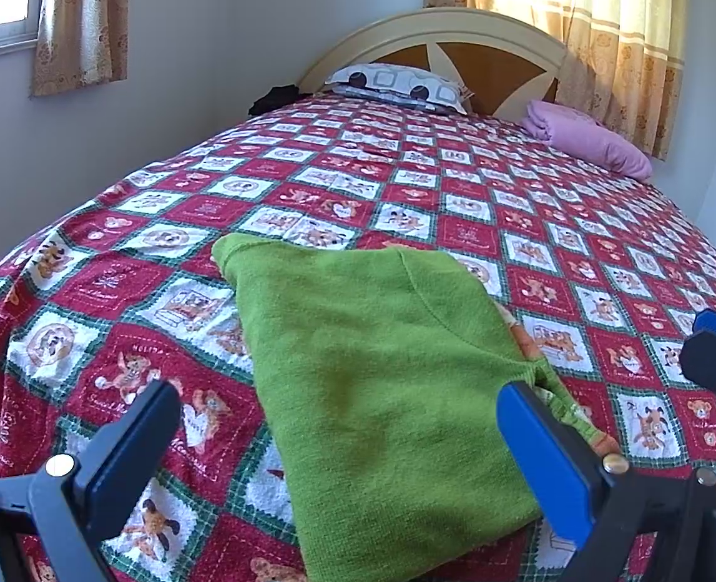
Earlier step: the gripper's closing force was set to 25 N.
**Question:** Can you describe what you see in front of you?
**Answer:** I'm looking across a bed with a checked cover printed with cartoon animals, and a folded green knitted garment lies on it between my gripper fingers. At the far end there are pillows, a rolled pink item and a curved headboard. Patterned curtains hang by the windows.

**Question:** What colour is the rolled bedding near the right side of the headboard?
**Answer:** It is pink.

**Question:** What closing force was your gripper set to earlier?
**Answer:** 25 N

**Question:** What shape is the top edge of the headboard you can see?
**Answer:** A curved arch

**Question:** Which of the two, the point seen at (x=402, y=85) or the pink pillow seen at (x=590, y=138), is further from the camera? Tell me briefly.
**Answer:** That's the point seen at (x=402, y=85).

